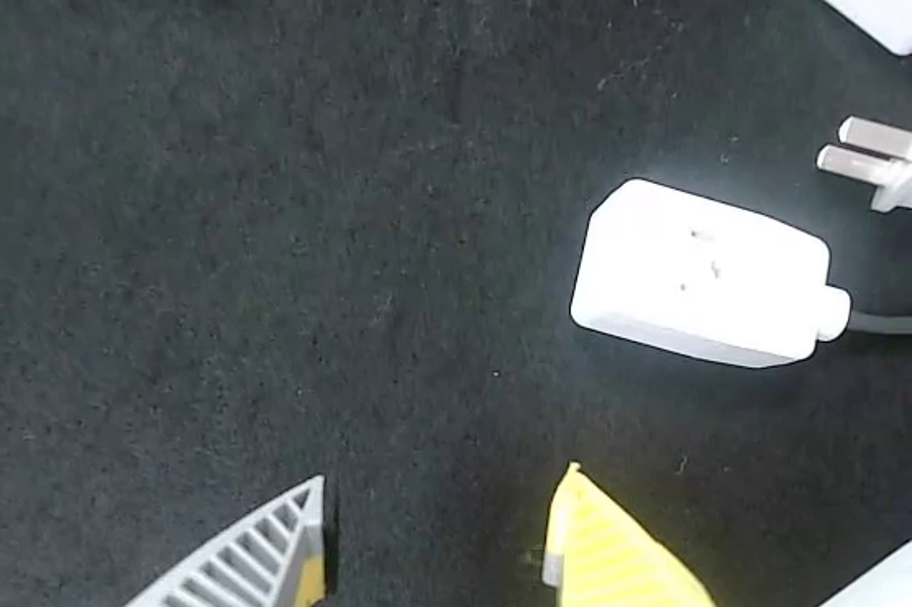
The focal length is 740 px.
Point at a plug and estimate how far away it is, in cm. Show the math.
Position in the image: (688, 274)
Opposite edges: (585, 246), (849, 319)
Apparent size = sqrt((849 - 585)^2 + (319 - 246)^2) = 274 px
Physical size ≈ 5.8 cm
Distance from the camera = focal length * physical size / apparent size = 740 * 5.8 / 274 = 15.7 cm
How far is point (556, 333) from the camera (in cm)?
17.5
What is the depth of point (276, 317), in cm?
17.9
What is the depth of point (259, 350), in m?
0.178
